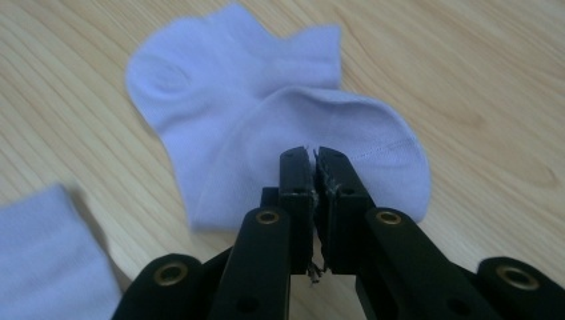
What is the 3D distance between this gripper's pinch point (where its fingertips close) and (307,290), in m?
0.042

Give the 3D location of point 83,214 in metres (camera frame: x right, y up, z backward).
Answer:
(-0.080, -0.021, -0.116)

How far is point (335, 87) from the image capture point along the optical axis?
0.131 m

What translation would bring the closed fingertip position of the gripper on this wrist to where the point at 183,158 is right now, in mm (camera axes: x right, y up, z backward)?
(-51, 9, -12)

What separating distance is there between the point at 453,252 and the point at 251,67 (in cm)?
12.0

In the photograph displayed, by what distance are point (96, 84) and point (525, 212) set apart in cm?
20.7

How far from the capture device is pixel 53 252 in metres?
0.108

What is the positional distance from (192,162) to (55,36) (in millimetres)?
102

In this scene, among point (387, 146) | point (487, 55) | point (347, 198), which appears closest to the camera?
point (347, 198)

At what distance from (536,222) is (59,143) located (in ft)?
0.704

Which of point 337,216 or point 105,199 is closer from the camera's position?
point 337,216

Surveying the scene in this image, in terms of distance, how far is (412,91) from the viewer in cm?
14.8

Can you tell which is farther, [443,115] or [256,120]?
[443,115]

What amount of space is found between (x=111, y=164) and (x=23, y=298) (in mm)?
55

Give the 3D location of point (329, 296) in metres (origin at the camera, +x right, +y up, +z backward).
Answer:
(0.019, -0.053, -0.113)

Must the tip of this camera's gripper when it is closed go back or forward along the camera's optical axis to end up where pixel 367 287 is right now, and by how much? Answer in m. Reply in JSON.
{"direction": "back", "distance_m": 0.041}

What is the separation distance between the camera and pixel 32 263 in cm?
10.6

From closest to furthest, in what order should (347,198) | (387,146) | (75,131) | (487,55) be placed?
1. (347,198)
2. (387,146)
3. (75,131)
4. (487,55)

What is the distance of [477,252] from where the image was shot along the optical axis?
12.3cm

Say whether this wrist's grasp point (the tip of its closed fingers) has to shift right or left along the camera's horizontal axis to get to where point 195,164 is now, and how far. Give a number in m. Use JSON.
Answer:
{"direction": "left", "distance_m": 0.043}

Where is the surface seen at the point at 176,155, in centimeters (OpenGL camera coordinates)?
(-4.6, 0.2, -12.6)

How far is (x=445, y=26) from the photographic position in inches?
6.50

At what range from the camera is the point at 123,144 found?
12.7 cm

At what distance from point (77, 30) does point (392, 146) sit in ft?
0.526

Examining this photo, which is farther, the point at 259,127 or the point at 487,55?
the point at 487,55

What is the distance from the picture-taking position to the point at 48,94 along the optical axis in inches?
5.19

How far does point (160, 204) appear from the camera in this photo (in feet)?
0.391
